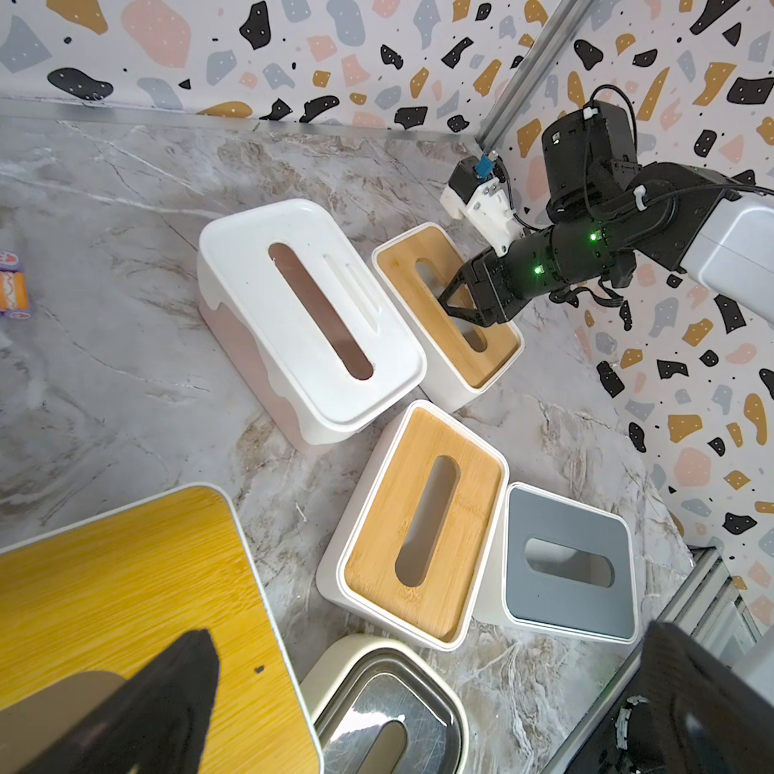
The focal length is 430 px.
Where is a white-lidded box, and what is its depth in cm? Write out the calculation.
Location: (317, 340)
Opposite edges: (231, 215), (372, 419)
Size in pixels = √((372 − 231)² + (419 − 215)²) = 248 px
Physical size ≈ 19.0 cm
Distance from the camera = focal length × physical size ÷ size in pixels = 430 × 19.0 ÷ 248 = 32.9 cm
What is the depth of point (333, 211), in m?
0.517
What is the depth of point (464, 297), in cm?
49.7
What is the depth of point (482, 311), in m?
0.451
